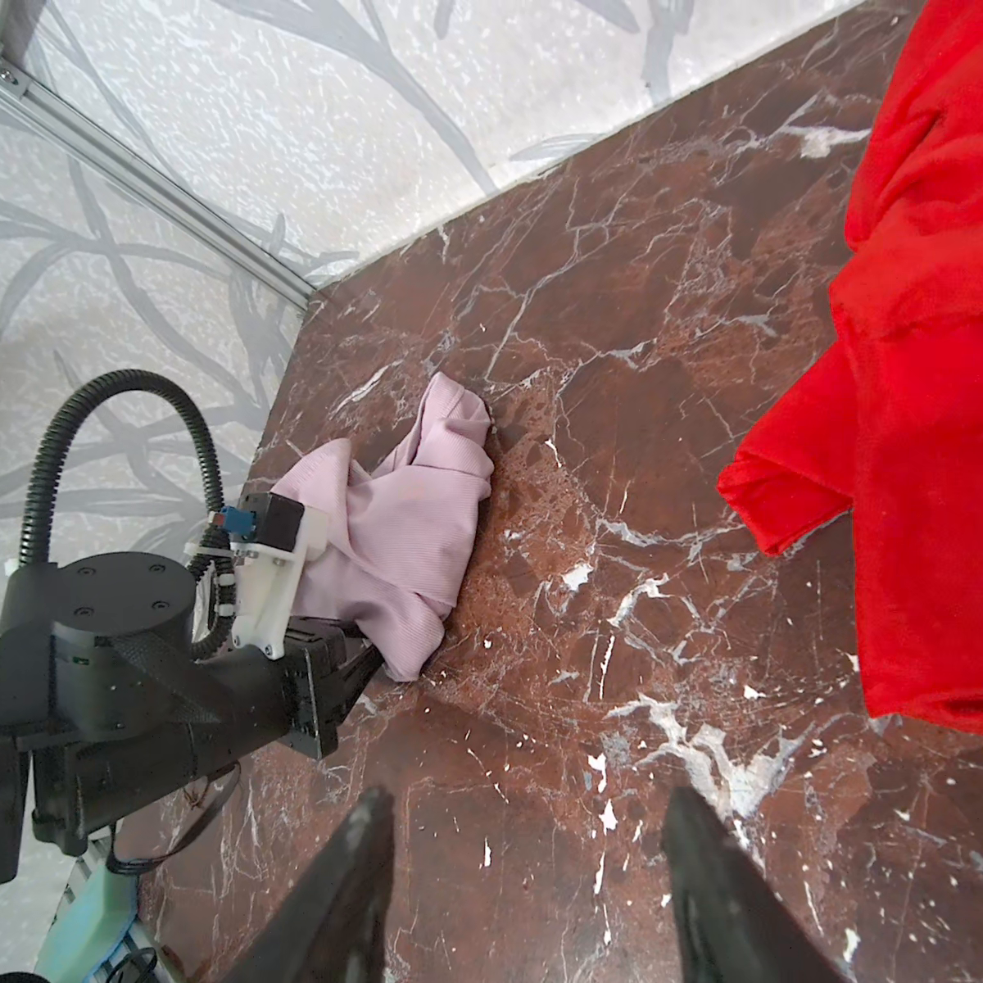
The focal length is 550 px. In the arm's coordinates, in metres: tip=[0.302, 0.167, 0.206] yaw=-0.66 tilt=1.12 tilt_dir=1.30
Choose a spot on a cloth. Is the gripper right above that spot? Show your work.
Cloth: at (387, 575)
Where the gripper would land: (814, 819)
Offset right in the picture ≈ -0.228 m
Offset up in the picture ≈ 0.143 m
Picture right, in the arm's axes = (cos(yaw), sin(yaw)) = (cos(-0.66), sin(-0.66)) = (0.790, -0.613)
Picture up, in the arm's axes = (-sin(yaw), cos(yaw)) = (0.613, 0.790)
Move = offset right * picture right + offset up * picture up = -0.228 * (0.790, -0.613) + 0.143 * (0.613, 0.790) = (-0.092, 0.253) m
Goal = tip + move = (0.302, 0.167) + (-0.092, 0.253) = (0.210, 0.420) m
Distance to move = sqrt((-0.092)^2 + 0.253^2) = 0.269 m
Lined up (within 0.02 m)? 0.269 >= 0.02, so no
